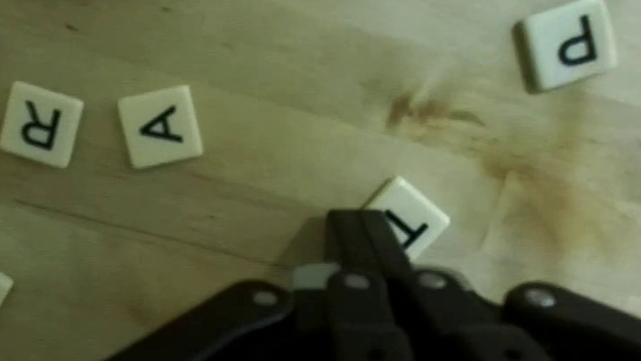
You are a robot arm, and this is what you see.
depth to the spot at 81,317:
17.7 centimeters.
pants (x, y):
Not found.
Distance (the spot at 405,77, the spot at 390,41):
1.0 centimeters.
